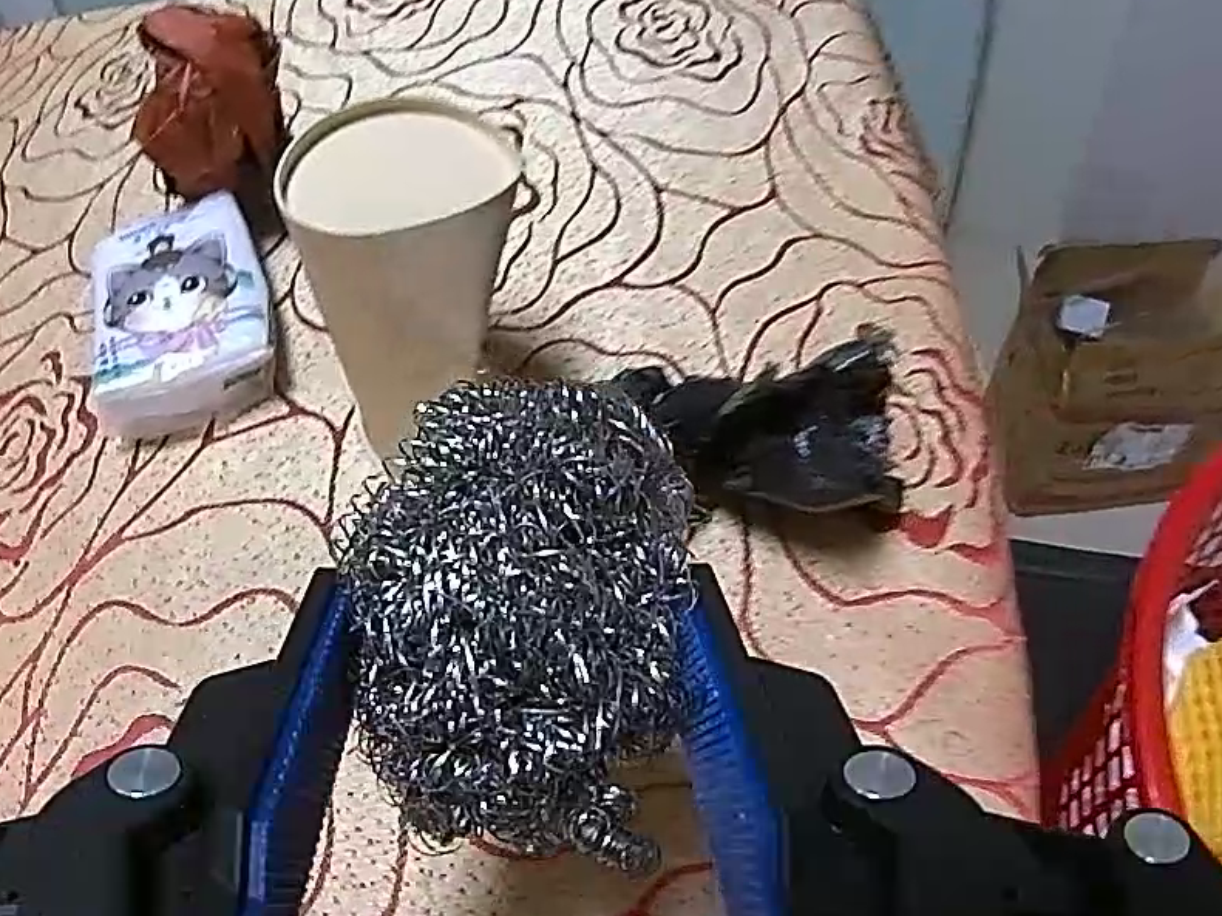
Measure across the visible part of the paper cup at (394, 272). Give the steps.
Actual span ≈ 4.4 cm
Edge pixels: (319, 302), (507, 229)
Apparent span = √((507 - 319)² + (302 - 229)²) = 202 px
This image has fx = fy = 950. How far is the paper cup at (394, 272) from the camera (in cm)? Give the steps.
Distance from the camera = focal length · actual span / apparent span = 950 · 4.4 / 202 = 20.7 cm
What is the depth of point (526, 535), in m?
0.107
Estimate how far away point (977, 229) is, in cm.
109.7
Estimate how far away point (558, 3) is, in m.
0.418
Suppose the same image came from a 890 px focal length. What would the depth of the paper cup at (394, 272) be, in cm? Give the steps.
Distance from the camera = focal length · actual span / apparent span = 890 · 4.4 / 202 = 19.4 cm
